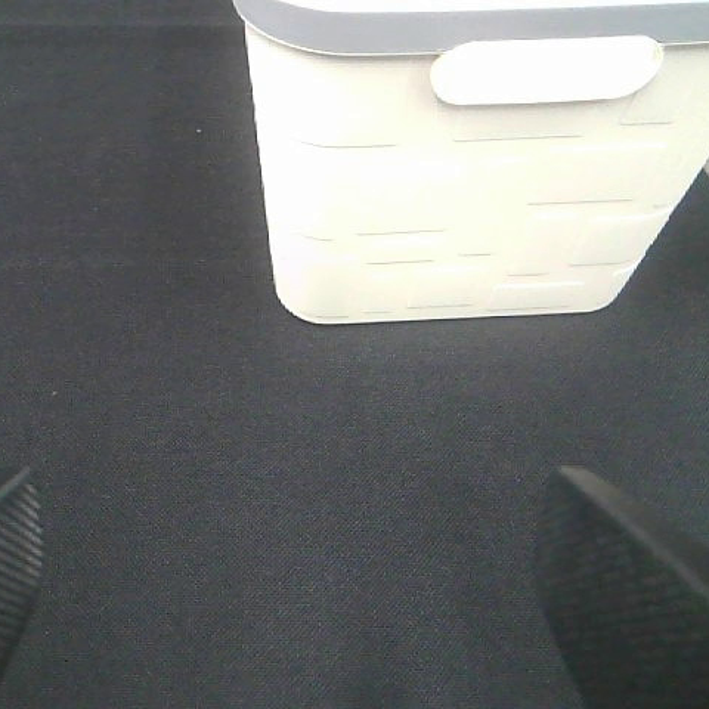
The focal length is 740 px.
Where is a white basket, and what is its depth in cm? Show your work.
Pixel: (467, 194)
Opposite edges: (260, 162), (703, 162)
Size in the image = 703 − 260 = 443 px
Real size ≈ 20.9 cm
Depth = focal length × real size / size in the image = 740 × 20.9 / 443 = 34.9 cm
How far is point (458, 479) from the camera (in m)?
0.384
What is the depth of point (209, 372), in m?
0.426
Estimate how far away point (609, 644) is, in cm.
9.7
